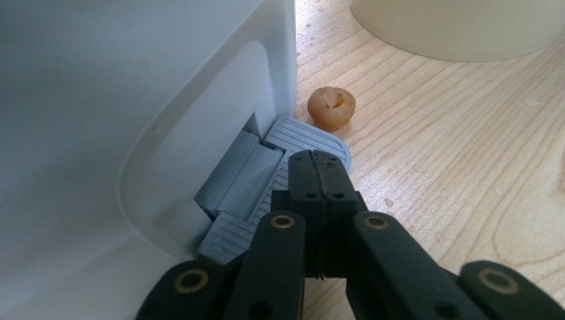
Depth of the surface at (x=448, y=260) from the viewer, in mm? 108
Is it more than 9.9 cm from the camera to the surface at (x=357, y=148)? Yes.
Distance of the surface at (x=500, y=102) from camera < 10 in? Yes.
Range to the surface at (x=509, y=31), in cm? 14.3
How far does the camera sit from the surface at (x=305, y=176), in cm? 8.7
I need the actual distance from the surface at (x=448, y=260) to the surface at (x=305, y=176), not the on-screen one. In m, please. 0.067
